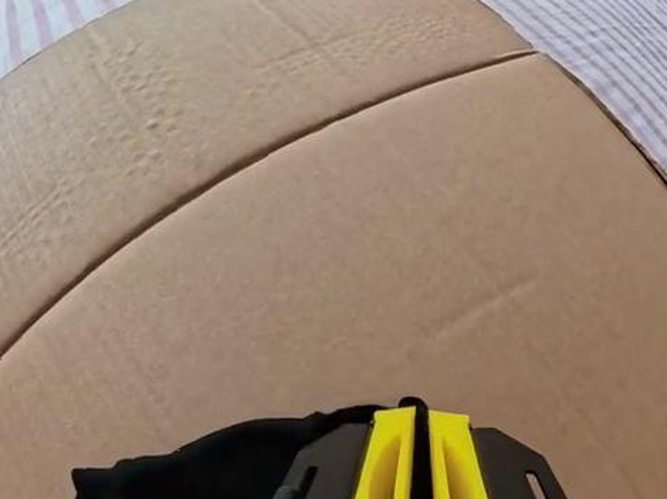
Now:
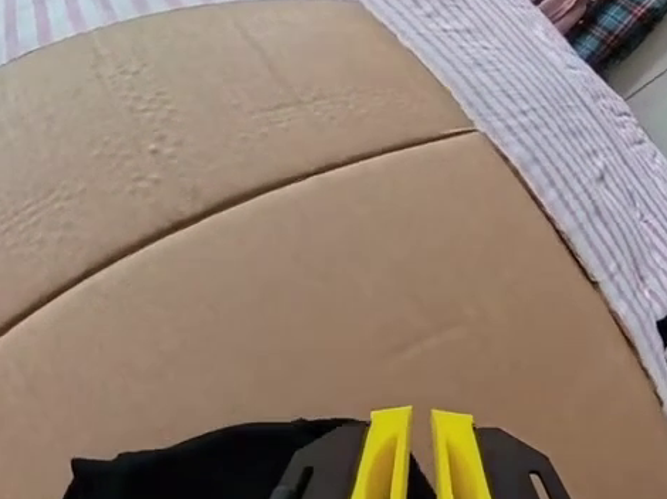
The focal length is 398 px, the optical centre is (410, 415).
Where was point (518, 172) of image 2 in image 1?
[595, 96]
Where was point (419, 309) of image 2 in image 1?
[476, 264]
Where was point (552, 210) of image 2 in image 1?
[641, 138]
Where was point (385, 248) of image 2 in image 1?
[430, 193]
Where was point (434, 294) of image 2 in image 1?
[496, 243]
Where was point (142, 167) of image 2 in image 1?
[142, 146]
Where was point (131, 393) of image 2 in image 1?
[137, 392]
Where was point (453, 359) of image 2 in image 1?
[523, 323]
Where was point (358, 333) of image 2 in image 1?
[398, 299]
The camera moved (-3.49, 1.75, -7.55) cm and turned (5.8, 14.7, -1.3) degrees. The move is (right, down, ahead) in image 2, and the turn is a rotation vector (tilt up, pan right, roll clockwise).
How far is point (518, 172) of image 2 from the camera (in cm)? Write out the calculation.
In image 1: (595, 96)
Lens distortion: too large to triangulate
Depth ≈ 54.5 cm
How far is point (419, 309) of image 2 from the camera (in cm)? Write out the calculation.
In image 1: (476, 264)
Lens distortion: too large to triangulate
Depth ≈ 40.6 cm
